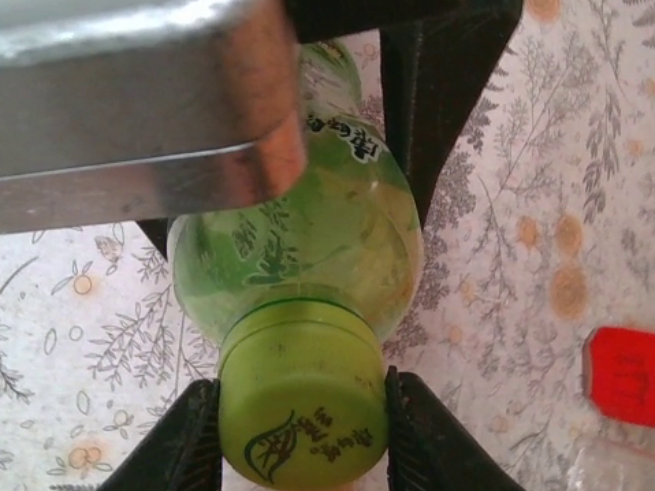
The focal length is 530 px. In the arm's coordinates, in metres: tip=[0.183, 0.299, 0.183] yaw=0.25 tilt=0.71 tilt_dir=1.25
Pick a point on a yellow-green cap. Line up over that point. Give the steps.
Yellow-green cap: at (304, 420)
Spot straight below the gripper: (300, 402)
Offset right in the picture ≈ -0.004 m
Offset up in the picture ≈ 0.000 m
Picture right, in the arm's axes = (cos(yaw), sin(yaw)) = (cos(0.25), sin(0.25)) = (0.969, 0.247)
Picture up, in the arm's axes = (-sin(yaw), cos(yaw)) = (-0.247, 0.969)
Move = offset right × picture right + offset up × picture up = -0.004 × (0.969, 0.247) + 0.000 × (-0.247, 0.969) = (-0.004, -0.001) m
Goal = tip + move = (0.183, 0.299) + (-0.004, -0.001) = (0.179, 0.298) m
Length of the move = √((-0.004)² + (-0.001)²) = 0.004 m
Lined up to begin with (within 0.02 m)? 0.004 < 0.02, so yes
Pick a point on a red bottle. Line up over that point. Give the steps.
Red bottle: at (650, 379)
Spot straight below the gripper: (300, 402)
Offset right in the picture ≈ 0.298 m
Offset up in the picture ≈ -0.042 m (as if seen from straight overhead; perspective puts the point's pixel above the landing spot)
Picture right, in the arm's axes = (cos(yaw), sin(yaw)) = (cos(0.25), sin(0.25)) = (0.969, 0.247)
Picture up, in the arm's axes = (-sin(yaw), cos(yaw)) = (-0.247, 0.969)
Move = offset right × picture right + offset up × picture up = 0.298 × (0.969, 0.247) + (-0.042) × (-0.247, 0.969) = (0.299, 0.033) m
Goal = tip + move = (0.183, 0.299) + (0.299, 0.033) = (0.482, 0.332) m
Length of the move = √(0.299² + 0.033²) = 0.301 m
Lined up to begin with (within 0.02 m)? 0.301 ≥ 0.02, so no
